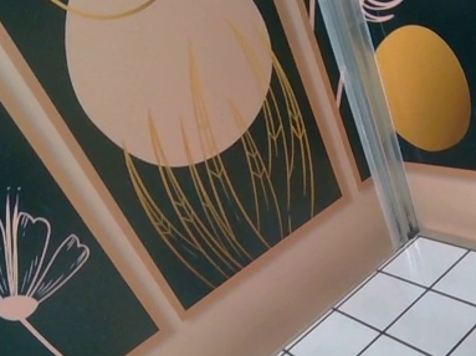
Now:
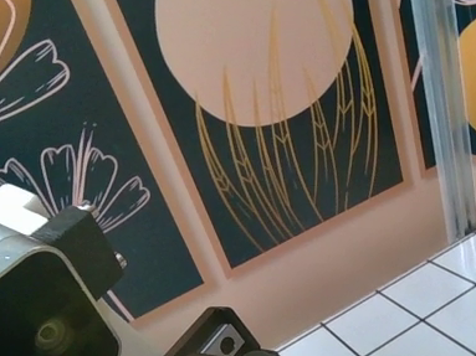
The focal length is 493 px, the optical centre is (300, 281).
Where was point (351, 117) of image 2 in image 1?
[282, 142]
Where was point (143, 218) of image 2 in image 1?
[86, 276]
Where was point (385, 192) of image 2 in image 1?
[327, 210]
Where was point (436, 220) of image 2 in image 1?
[379, 228]
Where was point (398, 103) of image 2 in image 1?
[326, 122]
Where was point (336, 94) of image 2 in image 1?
[264, 122]
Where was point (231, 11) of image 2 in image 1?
[147, 54]
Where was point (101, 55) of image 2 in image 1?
[15, 116]
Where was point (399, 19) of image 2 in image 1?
[315, 41]
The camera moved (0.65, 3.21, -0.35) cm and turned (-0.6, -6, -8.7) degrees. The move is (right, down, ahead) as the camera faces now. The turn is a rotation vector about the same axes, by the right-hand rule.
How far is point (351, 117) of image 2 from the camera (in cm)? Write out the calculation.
In image 1: (282, 142)
Lens distortion: small
Corrected for the turn = (282, 142) rotated by (0.6, 6, 8.7) degrees = (355, 139)
Parallax in y = 139 - 117 = 22 px
Pixels from centre = 139 - 281 = -142 px
Depth = (focal length * move down - pixels from centre * move ahead) / parallax = (493 * 3.21 - (-142) * (-0.35)) / 22 = (1582.53 - 49.7) / 22 = 1532.83 / 22 = 69.7 cm
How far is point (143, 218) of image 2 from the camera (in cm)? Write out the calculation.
In image 1: (86, 276)
Lens distortion: small
Corrected for the turn = (86, 276) rotated by (0.6, 6, 8.7) degrees = (148, 244)
Parallax in y = 244 - 218 = 26 px
Pixels from centre = 244 - 281 = -37 px
Depth = (focal length * move down - pixels from centre * move ahead) / parallax = (493 * 3.21 - (-37) * (-0.35)) / 26 = (1582.53 - 12.95) / 26 = 1569.58 / 26 = 60.4 cm
